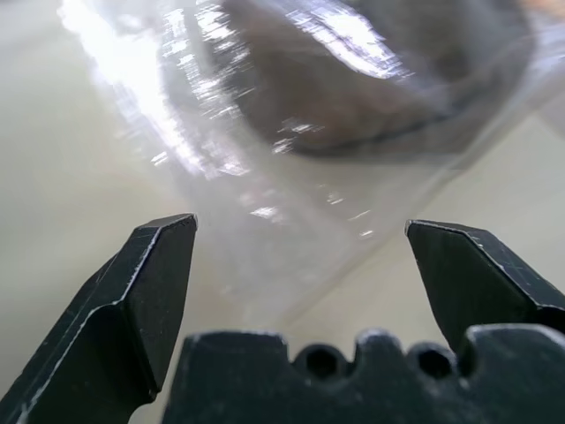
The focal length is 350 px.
**Give an estimate of the distance between the spot at pixel (529,291) and the spot at pixel (443,280). Give it in cm. Answer in JSON.**
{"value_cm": 2.4}

**Distance of the spot at pixel (447,230) relative to the spot at pixel (482,256) in cm? Answer in JSON.**
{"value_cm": 1.4}

**Along the viewing direction, how far away is the spot at pixel (154,243) in cm? Answer in JSON.**
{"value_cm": 7.2}

**I need to know if the spot at pixel (443,280) is closer than 10 cm to the camera. Answer in JSON.**
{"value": true}

**Looking at this photo, what's the depth of the spot at pixel (505,280) in cm? Answer in JSON.**
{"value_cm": 6.5}

